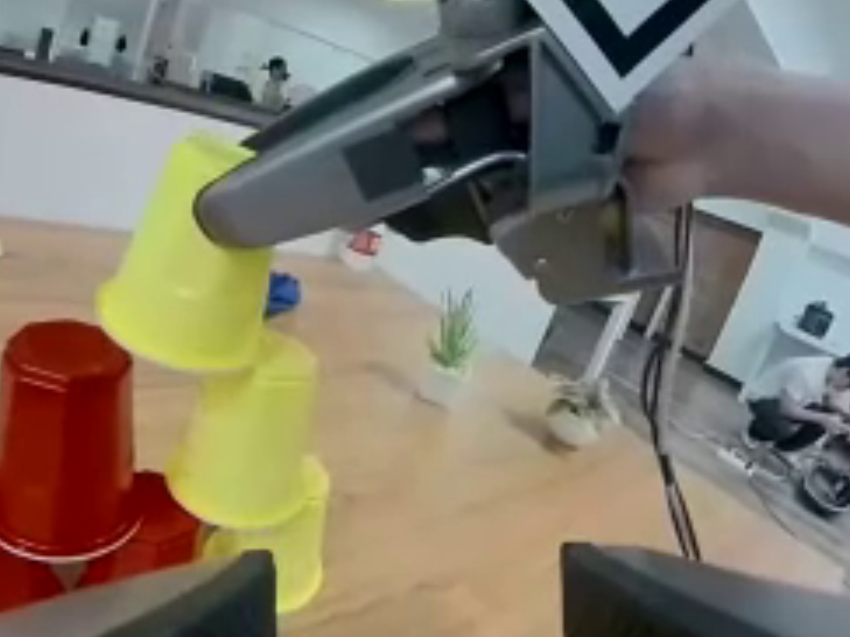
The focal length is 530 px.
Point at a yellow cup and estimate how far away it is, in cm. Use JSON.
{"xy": [180, 302], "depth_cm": 17.5}
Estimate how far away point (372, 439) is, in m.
0.48
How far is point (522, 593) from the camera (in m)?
0.34
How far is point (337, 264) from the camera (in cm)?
102.0
